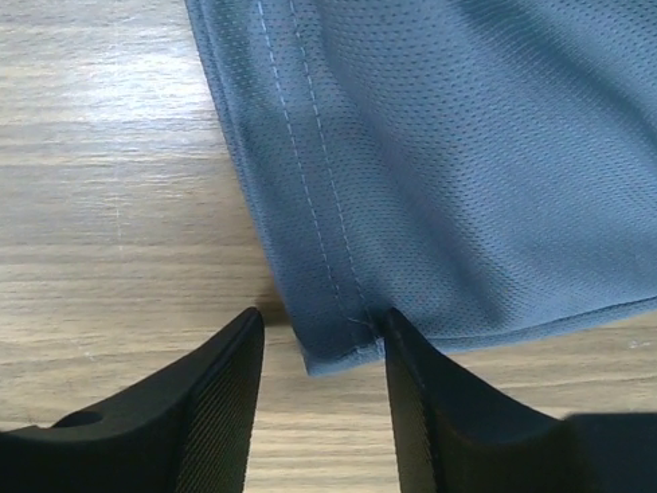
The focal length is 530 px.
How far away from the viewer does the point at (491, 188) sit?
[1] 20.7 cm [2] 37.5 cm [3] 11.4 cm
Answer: 3
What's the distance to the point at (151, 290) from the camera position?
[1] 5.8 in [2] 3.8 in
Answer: 1
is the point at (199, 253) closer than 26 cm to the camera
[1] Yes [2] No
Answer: 1
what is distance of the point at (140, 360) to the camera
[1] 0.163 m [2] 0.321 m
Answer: 1
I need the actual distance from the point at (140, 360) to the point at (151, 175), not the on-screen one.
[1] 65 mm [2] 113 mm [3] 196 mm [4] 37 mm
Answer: 1
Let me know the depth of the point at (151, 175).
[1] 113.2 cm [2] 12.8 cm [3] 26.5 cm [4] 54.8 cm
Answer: 2
